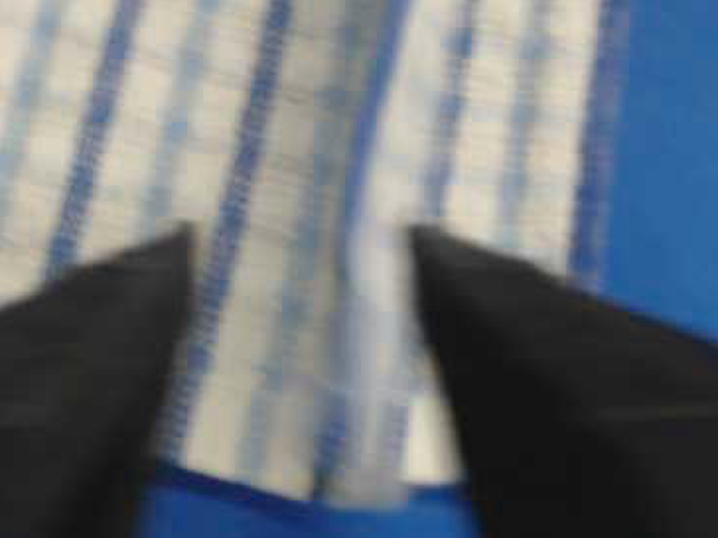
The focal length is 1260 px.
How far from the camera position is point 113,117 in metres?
0.227

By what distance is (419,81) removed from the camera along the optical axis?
0.235 metres

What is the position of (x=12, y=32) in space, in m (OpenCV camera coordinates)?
(-0.064, -0.044, 0.227)

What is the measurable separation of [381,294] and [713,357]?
0.418 feet

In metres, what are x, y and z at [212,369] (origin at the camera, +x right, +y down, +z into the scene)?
(-0.026, 0.018, 0.223)

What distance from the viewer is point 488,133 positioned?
23.8 centimetres

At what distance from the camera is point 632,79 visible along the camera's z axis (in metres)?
0.245

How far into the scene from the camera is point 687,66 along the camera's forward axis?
0.247 metres

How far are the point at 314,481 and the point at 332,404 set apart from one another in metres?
0.014

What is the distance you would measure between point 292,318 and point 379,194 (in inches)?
1.09

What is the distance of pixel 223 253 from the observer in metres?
0.226

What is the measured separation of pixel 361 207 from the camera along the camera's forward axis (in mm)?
229

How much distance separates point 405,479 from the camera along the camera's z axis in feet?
0.735

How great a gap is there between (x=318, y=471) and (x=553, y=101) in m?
0.082

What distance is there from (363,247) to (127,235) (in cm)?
4.3

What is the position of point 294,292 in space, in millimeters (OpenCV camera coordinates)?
(-12, 4, 227)

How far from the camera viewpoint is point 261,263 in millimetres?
227

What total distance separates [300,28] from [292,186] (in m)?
0.031
